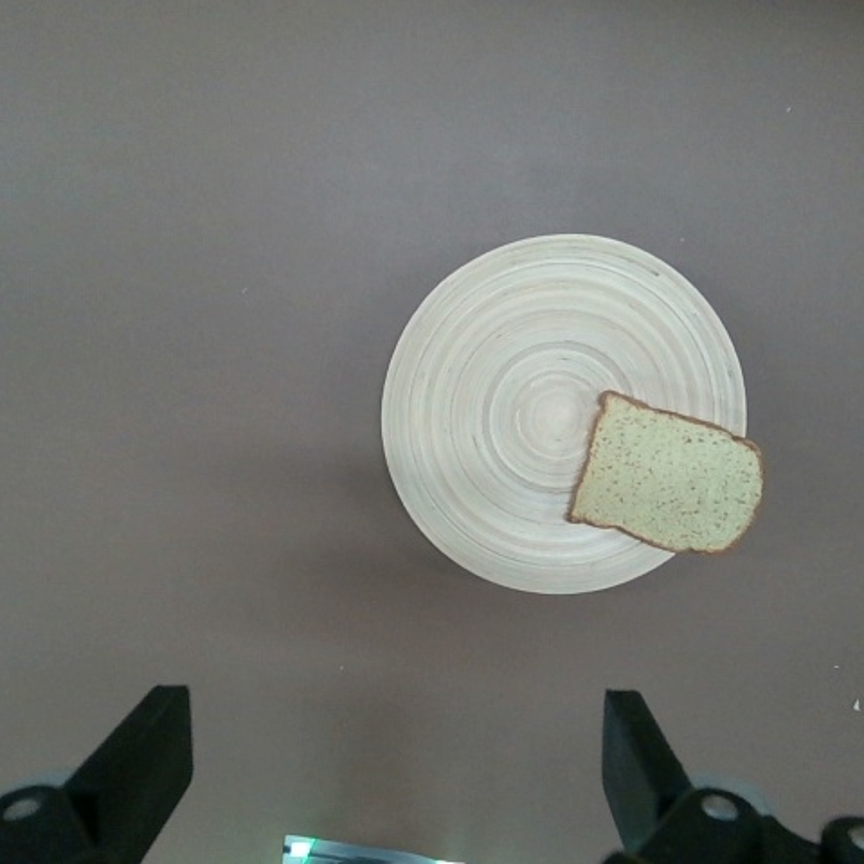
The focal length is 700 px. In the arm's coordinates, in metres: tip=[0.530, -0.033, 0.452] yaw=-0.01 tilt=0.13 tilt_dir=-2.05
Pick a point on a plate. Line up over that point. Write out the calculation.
Plate: pixel (494, 413)
Going straight down, the gripper lands at: (463, 406)
Offset right in the picture ≈ 0.025 m
Offset up in the picture ≈ -0.007 m
Picture right, in the arm's axes = (cos(yaw), sin(yaw)) = (cos(-0.01), sin(-0.01)) = (1.000, -0.010)
Picture up, in the arm's axes = (-sin(yaw), cos(yaw)) = (0.010, 1.000)
Move = offset right × picture right + offset up × picture up = 0.025 × (1.000, -0.010) + (-0.007) × (0.010, 1.000) = (0.025, -0.007) m
Goal = tip + move = (0.530, -0.033) + (0.025, -0.007) = (0.555, -0.040) m
Length of the move = √(0.025² + (-0.007)²) = 0.026 m
Lined up to begin with (within 0.02 m)? 0.026 ≥ 0.02, so no
